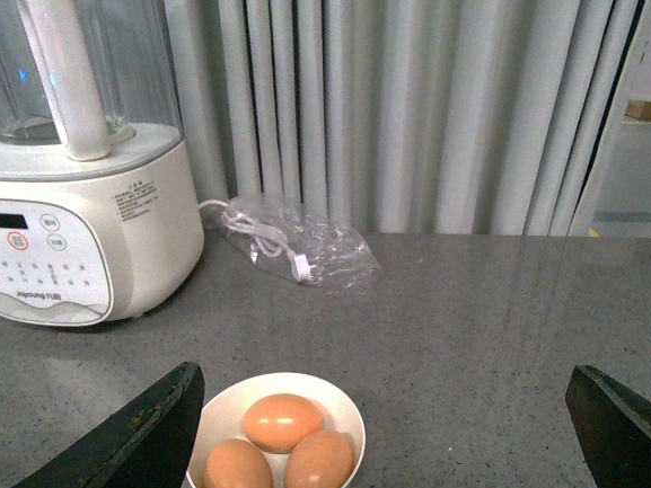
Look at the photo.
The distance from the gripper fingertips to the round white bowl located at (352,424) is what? 231mm
